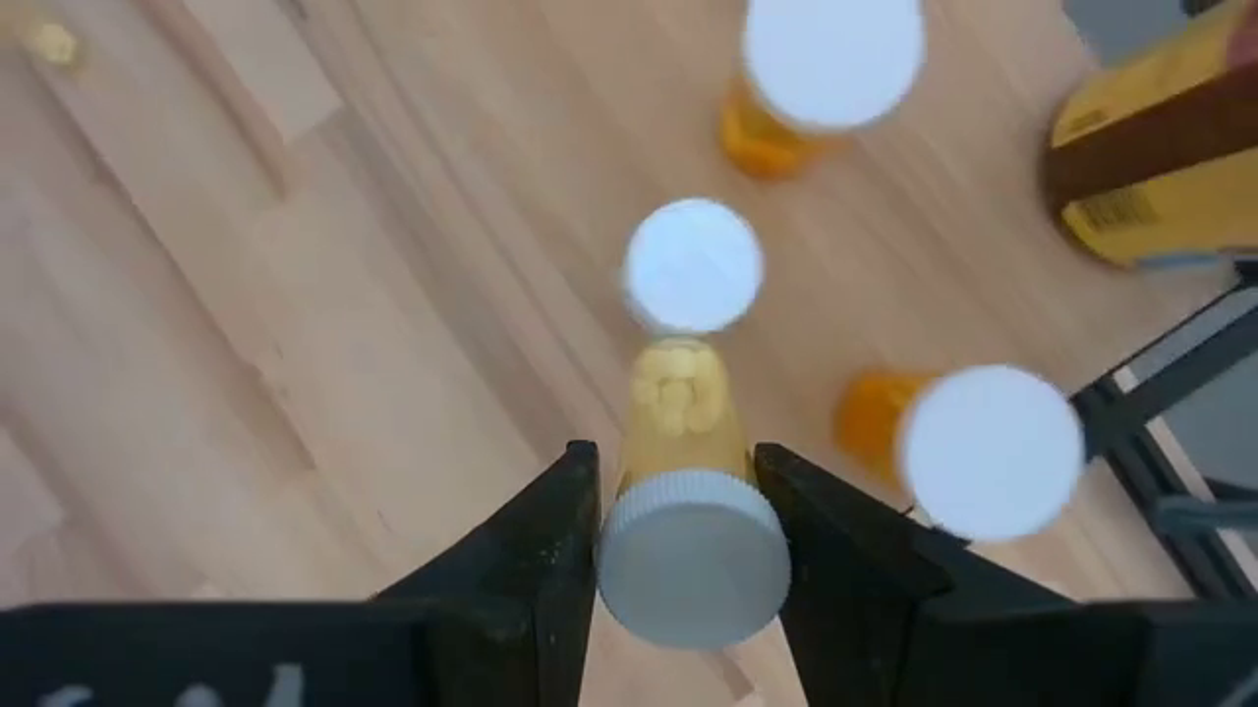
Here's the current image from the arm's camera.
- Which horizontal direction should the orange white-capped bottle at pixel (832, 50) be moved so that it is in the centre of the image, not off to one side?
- Left
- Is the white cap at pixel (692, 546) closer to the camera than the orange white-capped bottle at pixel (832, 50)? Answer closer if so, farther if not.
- Closer
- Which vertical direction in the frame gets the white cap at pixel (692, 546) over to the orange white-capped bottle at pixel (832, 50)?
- Up
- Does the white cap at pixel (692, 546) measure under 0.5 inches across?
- No
